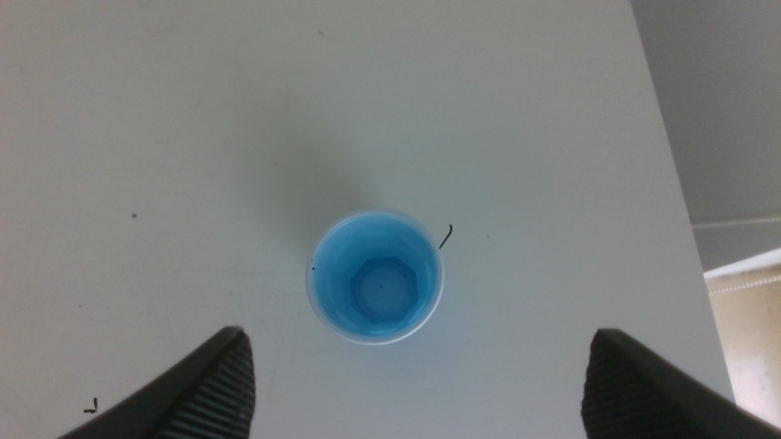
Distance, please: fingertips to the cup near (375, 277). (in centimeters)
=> 24.9 cm
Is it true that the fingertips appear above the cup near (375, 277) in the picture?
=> no
